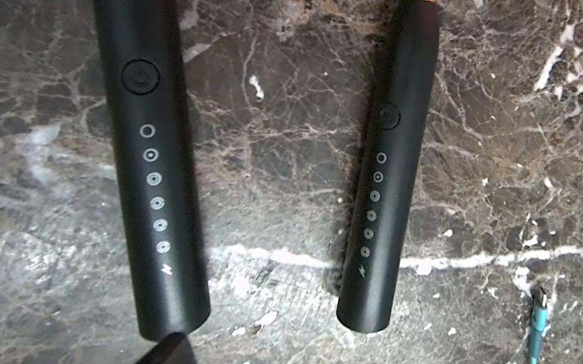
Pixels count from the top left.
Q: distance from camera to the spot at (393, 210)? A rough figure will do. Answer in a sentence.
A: In this image, the depth of the spot at (393, 210) is roughly 18 cm.
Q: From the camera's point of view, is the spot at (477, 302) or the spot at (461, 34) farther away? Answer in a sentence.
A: Measured from the camera, the farther of the spot at (461, 34) and the spot at (477, 302) is the spot at (477, 302).
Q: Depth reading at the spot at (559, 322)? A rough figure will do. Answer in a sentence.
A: The spot at (559, 322) lies at roughly 25 cm from the camera.
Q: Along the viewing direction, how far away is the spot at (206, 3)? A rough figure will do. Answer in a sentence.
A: Looking through the camera, the spot at (206, 3) is about 17 cm away.
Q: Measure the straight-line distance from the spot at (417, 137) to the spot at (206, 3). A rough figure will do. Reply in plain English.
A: Straight-line distance, the spot at (417, 137) to the spot at (206, 3): 10 cm.
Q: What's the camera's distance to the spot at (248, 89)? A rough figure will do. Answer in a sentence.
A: The spot at (248, 89) is at a depth of 18 cm.
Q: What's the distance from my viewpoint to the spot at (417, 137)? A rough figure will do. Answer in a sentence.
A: From where the picture was taken, the spot at (417, 137) is about 18 cm away.
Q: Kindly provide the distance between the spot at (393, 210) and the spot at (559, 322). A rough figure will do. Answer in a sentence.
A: Taking depth into account, the spot at (393, 210) and the spot at (559, 322) are 16 cm apart.
